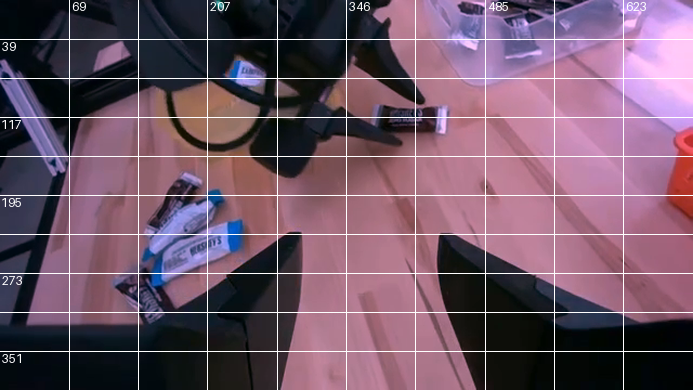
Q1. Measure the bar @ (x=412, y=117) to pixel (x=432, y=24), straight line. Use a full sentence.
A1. The straight-line distance between the bar @ (x=412, y=117) and pixel (x=432, y=24) is 13.7 cm.

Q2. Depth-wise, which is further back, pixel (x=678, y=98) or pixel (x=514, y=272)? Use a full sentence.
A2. Comparing pixel (x=678, y=98) with pixel (x=514, y=272), the object at greater depth is pixel (x=678, y=98).

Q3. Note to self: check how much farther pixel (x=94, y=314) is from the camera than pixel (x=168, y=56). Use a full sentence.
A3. Along the depth axis, pixel (x=94, y=314) lies beyond pixel (x=168, y=56) by 12.6 cm.

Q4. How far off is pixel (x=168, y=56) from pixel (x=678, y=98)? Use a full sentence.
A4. A straight line from pixel (x=678, y=98) to pixel (x=168, y=56) would be 37.9 cm long.

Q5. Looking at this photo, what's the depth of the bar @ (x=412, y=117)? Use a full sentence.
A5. Looking through the camera, the bar @ (x=412, y=117) is about 32.9 cm away.

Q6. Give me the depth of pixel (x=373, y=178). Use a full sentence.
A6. The range from the camera to pixel (x=373, y=178) is 32.2 cm.

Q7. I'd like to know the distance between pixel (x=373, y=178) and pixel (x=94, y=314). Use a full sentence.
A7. Measured point to point, pixel (x=373, y=178) and pixel (x=94, y=314) are 28.7 cm apart.

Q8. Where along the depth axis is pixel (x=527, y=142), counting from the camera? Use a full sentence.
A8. The z-distance from the camera to pixel (x=527, y=142) is 29.7 cm.

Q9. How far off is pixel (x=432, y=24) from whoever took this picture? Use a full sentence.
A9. From where the picture was taken, pixel (x=432, y=24) is about 39.0 cm away.

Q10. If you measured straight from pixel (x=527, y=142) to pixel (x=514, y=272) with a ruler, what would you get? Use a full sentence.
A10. The segment joining pixel (x=527, y=142) and pixel (x=514, y=272) has a length of 25.5 cm.

